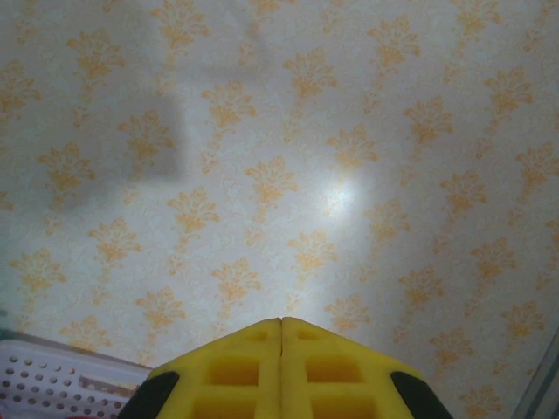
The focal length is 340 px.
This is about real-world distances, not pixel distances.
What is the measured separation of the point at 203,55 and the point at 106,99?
4.38 inches

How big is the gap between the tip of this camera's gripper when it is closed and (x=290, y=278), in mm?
312

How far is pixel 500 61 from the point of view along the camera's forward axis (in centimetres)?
37.0

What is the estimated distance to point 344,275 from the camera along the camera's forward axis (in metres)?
0.40

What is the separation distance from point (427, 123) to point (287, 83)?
161mm

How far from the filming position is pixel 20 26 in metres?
0.34

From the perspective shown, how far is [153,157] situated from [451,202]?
0.34 meters

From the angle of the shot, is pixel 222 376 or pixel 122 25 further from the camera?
pixel 122 25

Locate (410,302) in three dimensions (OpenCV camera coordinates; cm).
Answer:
(15.5, 11.7, 41.5)

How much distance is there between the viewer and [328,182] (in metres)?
0.38

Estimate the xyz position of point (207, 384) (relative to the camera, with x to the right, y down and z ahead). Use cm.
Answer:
(-1.4, 3.3, 6.3)

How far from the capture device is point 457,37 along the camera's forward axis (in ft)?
1.19

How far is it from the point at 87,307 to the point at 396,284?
36.4 cm

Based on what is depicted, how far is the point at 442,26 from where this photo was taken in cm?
36.0

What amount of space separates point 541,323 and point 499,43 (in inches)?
13.56

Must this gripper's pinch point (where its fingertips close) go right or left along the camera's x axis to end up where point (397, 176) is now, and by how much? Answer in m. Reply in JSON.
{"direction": "right", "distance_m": 0.130}

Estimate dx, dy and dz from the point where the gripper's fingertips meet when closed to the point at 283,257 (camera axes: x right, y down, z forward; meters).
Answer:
(0.000, 0.024, 0.303)

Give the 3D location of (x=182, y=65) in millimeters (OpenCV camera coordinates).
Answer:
(-104, -146, 353)

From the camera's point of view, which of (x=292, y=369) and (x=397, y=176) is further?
(x=397, y=176)

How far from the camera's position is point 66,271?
1.257 ft

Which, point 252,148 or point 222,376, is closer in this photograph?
point 222,376

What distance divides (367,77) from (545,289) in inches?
13.49

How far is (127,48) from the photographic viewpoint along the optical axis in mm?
346

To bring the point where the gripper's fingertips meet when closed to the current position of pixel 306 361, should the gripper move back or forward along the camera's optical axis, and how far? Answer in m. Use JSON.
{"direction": "back", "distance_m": 0.025}

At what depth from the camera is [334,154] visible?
1.241 ft

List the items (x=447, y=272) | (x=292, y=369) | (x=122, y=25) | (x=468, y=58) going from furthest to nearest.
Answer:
(x=447, y=272) → (x=468, y=58) → (x=122, y=25) → (x=292, y=369)

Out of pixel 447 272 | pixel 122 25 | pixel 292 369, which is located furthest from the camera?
pixel 447 272
